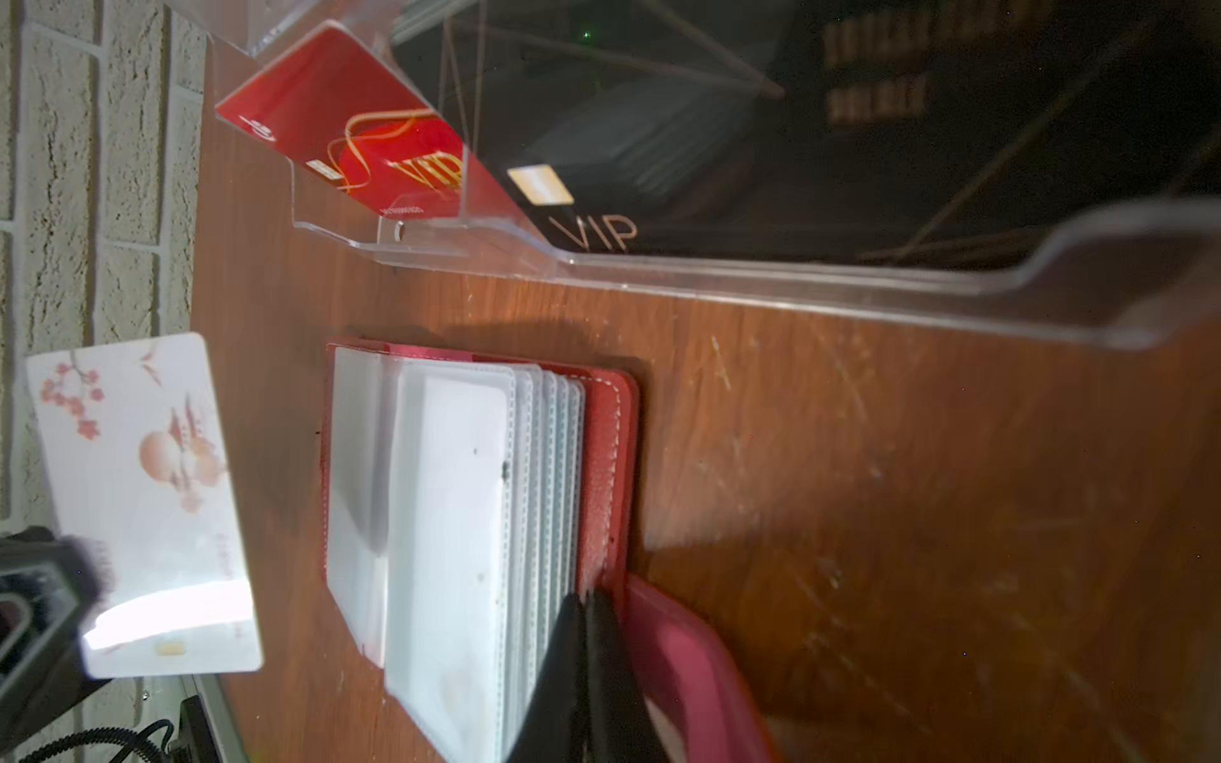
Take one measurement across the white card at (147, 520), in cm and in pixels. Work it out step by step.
True span ≈ 8.6 cm
Endpoints: (113, 344), (177, 673)
Apparent span = √((177 − 113)² + (673 − 344)²) = 335 px
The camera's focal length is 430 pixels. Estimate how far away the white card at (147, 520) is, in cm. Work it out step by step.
Depth = focal length × true span ÷ apparent span = 430 × 8.6 ÷ 335 = 11.0 cm
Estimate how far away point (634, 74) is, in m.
0.049
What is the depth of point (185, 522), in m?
0.115
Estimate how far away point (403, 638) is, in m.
0.126
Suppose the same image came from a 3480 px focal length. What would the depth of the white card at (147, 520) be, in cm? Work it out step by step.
Depth = focal length × true span ÷ apparent span = 3480 × 8.6 ÷ 335 = 89.3 cm
